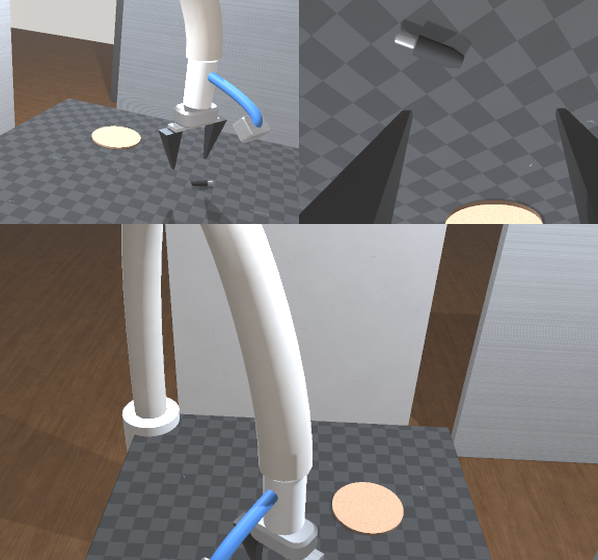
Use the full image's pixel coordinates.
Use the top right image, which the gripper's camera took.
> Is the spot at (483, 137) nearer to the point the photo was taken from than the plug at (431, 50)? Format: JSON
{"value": false}
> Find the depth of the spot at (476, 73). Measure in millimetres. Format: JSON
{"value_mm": 171}
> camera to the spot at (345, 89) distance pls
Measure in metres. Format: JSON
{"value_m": 0.192}
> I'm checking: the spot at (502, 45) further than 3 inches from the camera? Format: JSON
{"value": true}
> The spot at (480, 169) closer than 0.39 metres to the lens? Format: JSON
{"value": true}
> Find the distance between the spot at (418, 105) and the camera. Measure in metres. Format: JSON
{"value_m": 0.195}
